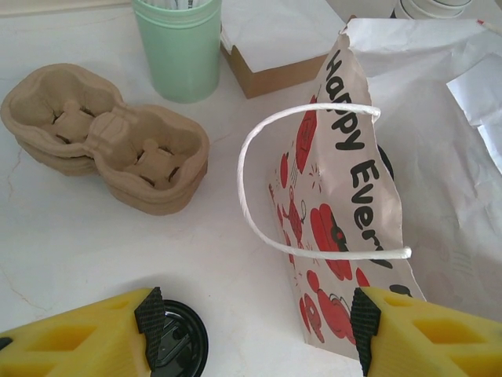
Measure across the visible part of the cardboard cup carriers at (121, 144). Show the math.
True size ≈ 22.0 cm
Edge pixels: (11, 91), (200, 182)
Size in pixels = √((200 − 11)² + (182 − 91)²) = 210 px
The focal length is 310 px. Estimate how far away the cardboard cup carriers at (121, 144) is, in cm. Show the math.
Depth = focal length × true size ÷ size in pixels = 310 × 22.0 ÷ 210 = 32.5 cm
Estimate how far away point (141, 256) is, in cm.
37.4
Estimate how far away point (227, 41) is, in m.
0.461
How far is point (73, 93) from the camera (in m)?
0.362
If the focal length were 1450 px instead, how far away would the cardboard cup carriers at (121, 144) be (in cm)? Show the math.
Depth = focal length × true size ÷ size in pixels = 1450 × 22.0 ÷ 210 = 151.9 cm
